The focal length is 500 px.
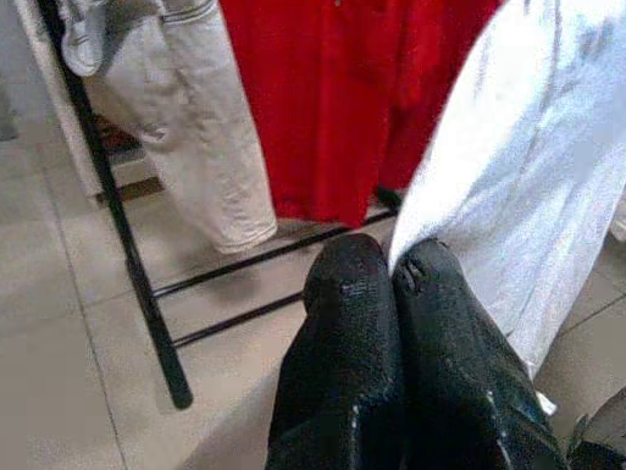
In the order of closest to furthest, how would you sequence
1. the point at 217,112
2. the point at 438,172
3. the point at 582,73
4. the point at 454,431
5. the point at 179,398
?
the point at 454,431, the point at 438,172, the point at 582,73, the point at 217,112, the point at 179,398

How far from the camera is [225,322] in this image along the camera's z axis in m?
1.05

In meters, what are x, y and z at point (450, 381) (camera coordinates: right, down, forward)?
(0.017, 0.018, 0.061)

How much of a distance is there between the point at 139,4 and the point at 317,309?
597 millimetres

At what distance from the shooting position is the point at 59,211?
49.40 inches

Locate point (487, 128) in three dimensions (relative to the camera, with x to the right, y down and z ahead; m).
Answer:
(0.033, -0.020, 0.090)

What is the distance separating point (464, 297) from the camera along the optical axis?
74 millimetres

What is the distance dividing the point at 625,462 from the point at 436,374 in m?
0.61

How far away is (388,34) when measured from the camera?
709 mm

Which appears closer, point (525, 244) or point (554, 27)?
point (554, 27)

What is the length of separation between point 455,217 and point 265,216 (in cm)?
64.6

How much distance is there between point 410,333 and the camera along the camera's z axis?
71 mm

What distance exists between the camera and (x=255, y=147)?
66.1 centimetres

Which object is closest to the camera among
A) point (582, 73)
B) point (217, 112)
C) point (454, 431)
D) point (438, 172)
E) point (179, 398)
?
point (454, 431)

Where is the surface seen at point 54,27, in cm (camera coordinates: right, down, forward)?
(-30.1, -24.2, 58.8)

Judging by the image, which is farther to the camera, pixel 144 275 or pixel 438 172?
pixel 144 275

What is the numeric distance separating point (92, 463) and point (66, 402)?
4.94 inches

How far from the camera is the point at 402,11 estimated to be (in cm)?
68.5

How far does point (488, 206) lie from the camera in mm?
105

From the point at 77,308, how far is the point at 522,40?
110.8 centimetres

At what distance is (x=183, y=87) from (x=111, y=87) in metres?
0.11

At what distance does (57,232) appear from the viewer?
1203mm

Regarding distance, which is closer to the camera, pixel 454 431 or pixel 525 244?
pixel 454 431
